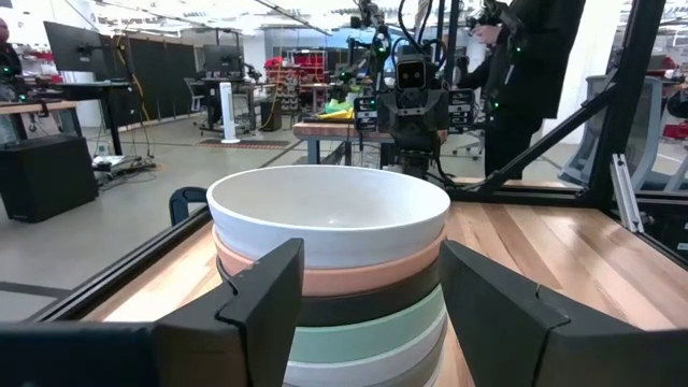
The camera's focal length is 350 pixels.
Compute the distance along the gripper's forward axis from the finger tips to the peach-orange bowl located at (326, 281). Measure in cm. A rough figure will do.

6 cm or so.

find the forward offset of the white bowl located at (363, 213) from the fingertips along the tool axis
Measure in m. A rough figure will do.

Roughly 0.18 m ahead of the tips.

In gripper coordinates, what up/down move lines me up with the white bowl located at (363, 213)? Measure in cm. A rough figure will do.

Move the gripper 6 cm down.

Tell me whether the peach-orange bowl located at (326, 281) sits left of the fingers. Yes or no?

Yes

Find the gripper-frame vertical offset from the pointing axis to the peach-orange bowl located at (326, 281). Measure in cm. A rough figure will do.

Go 5 cm down.

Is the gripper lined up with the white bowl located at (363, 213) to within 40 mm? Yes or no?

No

